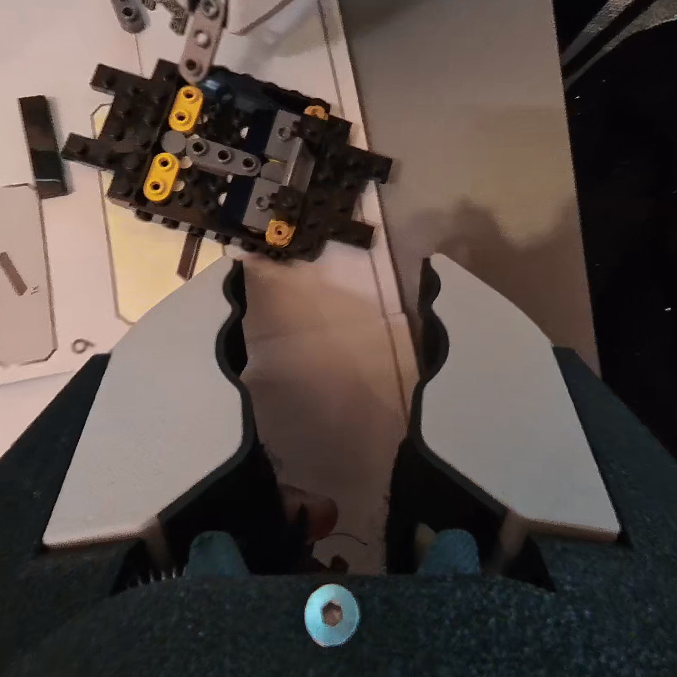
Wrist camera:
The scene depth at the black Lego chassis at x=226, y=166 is 14.4 cm.
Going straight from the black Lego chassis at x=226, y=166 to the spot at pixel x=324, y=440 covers 9.3 cm.
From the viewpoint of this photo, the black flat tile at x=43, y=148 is 13.7 cm away.
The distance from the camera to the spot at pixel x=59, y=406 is 8.2 cm.
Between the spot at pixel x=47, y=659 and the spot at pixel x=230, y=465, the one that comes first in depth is the spot at pixel x=47, y=659.
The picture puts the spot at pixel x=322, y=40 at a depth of 15.7 cm.
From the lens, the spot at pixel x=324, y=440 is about 15.1 cm away.
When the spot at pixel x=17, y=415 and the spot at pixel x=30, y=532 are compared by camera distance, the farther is the spot at pixel x=17, y=415.
